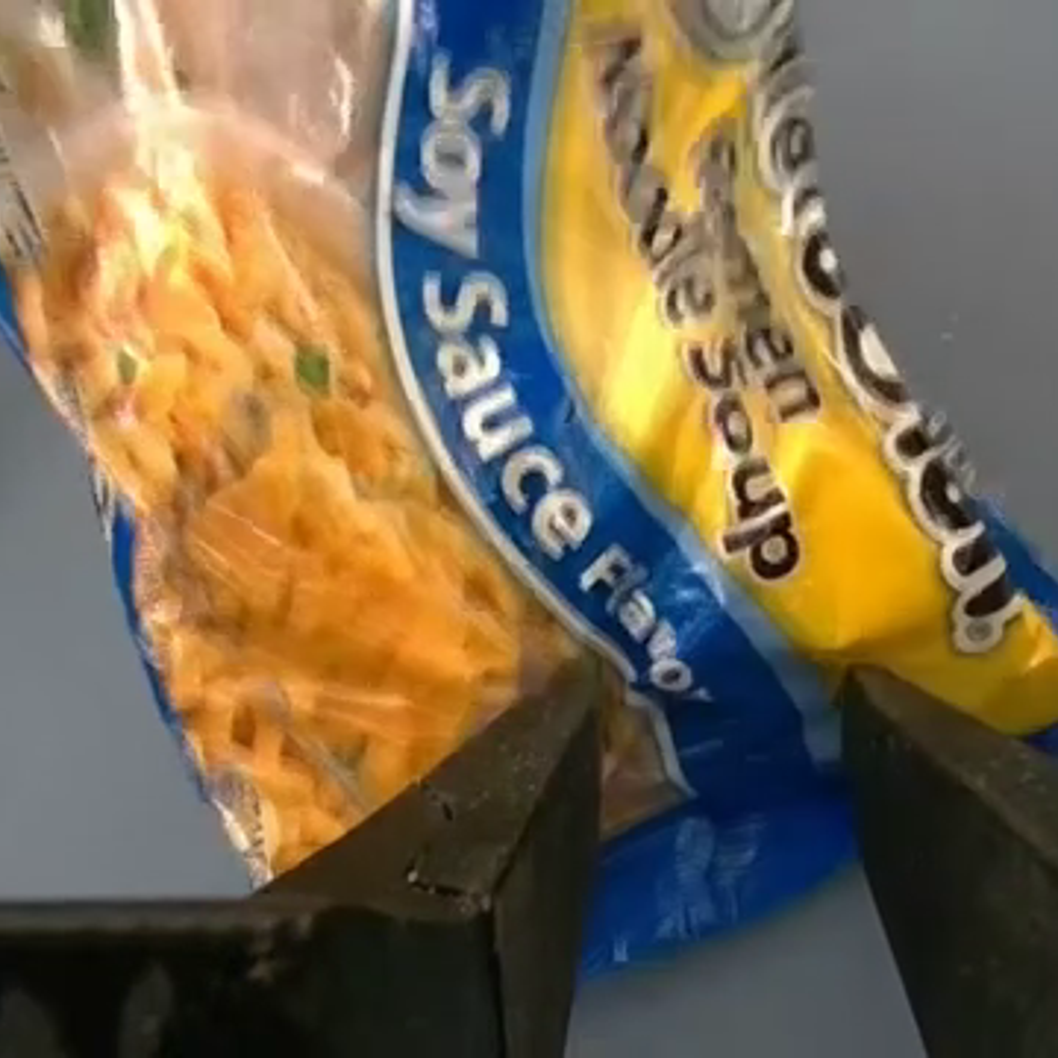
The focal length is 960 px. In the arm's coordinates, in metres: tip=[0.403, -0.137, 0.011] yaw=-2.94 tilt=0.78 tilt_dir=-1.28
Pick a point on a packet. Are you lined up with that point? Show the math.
Packet: pixel (409, 277)
Where the gripper would land if lowered vertically: (725, 703)
Offset right in the image ≈ -0.030 m
Offset up in the image ≈ 0.037 m
Image right, in the arm's axes = (cos(yaw), sin(yaw)) = (cos(-2.94), sin(-2.94)) = (-0.980, -0.200)
Image up, in the arm's axes = (-sin(yaw), cos(yaw)) = (0.200, -0.980)
Move = offset right · image right + offset up · image up = -0.030 · (-0.980, -0.200) + 0.037 · (0.200, -0.980) = (0.037, -0.030) m
New position = tip + move = (0.403, -0.137) + (0.037, -0.030) = (0.440, -0.167) m
Length of the move = √(0.037² + (-0.030)²) = 0.048 m
Lined up (within 0.02 m)? 0.048 ≥ 0.02, so no
